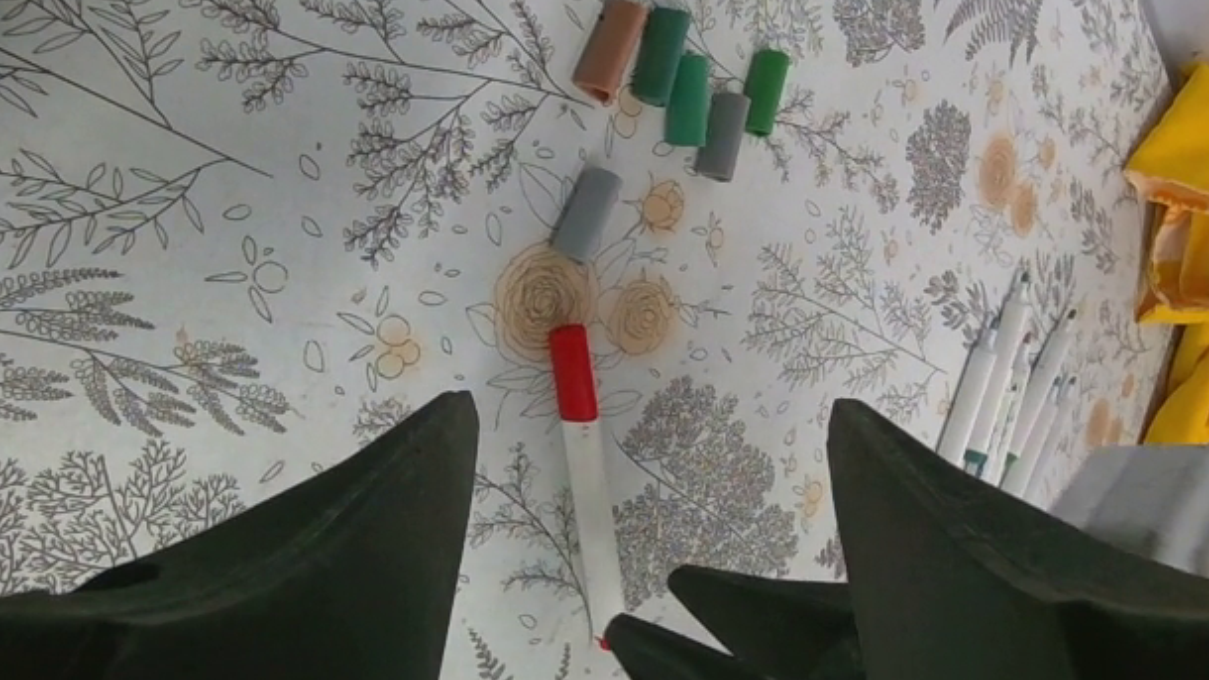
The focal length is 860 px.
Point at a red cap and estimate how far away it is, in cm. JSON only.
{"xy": [569, 343], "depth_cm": 27.2}
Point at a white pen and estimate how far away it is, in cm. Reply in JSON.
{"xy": [1059, 340], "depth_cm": 53.1}
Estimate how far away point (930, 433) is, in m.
0.452
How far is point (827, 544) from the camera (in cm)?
40.3
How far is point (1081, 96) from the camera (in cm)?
50.4
